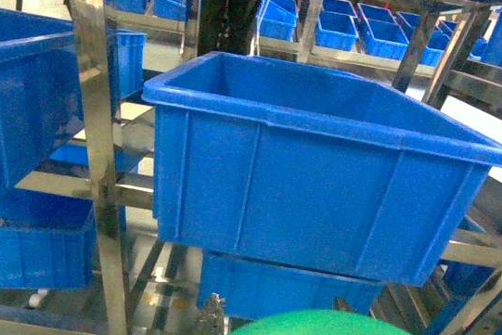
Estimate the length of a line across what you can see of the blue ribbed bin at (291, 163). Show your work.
Physical size ≈ 32.3 cm
Opposite edges: (156, 139), (473, 196)
Size in pixels = √((473 − 156)² + (196 − 139)²) = 322 px
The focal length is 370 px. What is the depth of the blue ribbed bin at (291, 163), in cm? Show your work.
Depth = focal length × physical size / size in pixels = 370 × 32.3 / 322 = 37.1 cm
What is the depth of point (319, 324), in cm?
7.5
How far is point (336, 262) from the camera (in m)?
0.42
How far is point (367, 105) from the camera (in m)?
0.75
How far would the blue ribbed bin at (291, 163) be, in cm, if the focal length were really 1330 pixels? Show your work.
Depth = focal length × physical size / size in pixels = 1330 × 32.3 / 322 = 133.4 cm
